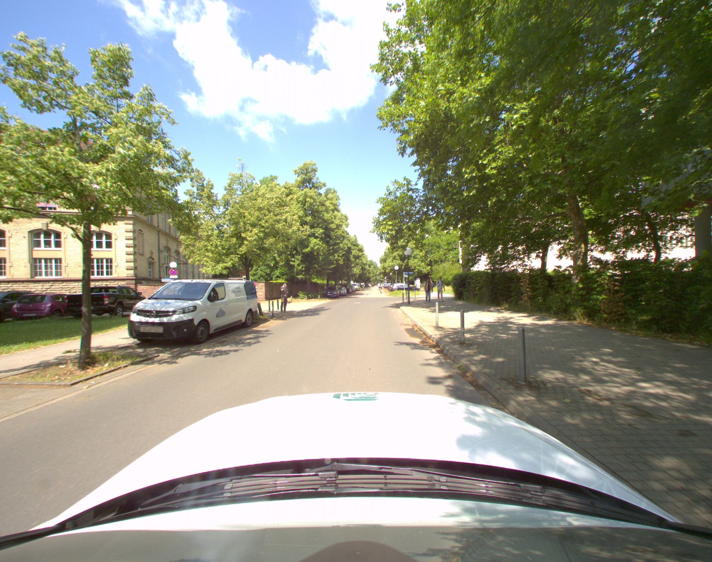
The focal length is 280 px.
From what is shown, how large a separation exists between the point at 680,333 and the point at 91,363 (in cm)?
1305

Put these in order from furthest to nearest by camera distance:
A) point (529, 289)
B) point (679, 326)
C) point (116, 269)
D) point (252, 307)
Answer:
1. point (116, 269)
2. point (529, 289)
3. point (252, 307)
4. point (679, 326)

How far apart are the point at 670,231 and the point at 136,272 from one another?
2081 inches

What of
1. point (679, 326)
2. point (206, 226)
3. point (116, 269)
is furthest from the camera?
point (116, 269)

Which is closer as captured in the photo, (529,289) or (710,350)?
(710,350)

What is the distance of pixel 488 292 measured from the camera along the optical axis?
16.8 metres

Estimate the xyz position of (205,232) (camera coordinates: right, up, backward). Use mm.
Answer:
(-5651, 1807, -10568)

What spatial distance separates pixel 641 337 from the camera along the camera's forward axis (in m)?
6.56

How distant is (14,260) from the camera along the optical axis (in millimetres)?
22924

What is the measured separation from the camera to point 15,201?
537 centimetres

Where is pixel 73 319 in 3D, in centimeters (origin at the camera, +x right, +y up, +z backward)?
(-1397, -187, -1378)

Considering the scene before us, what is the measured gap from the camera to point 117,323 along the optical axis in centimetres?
1222

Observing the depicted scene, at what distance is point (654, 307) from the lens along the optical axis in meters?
7.02

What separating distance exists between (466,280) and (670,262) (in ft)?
45.0

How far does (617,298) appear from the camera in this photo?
7.93 metres

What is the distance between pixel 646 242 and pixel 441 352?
3348 cm

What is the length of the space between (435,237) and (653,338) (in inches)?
2552

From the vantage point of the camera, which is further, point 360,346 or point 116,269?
point 116,269

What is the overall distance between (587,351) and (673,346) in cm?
183

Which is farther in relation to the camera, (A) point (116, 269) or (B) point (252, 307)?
(A) point (116, 269)

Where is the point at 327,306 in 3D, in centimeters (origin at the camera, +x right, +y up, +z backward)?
(-218, -185, -2108)

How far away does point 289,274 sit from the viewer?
32672 mm

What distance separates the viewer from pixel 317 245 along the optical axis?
92.7ft
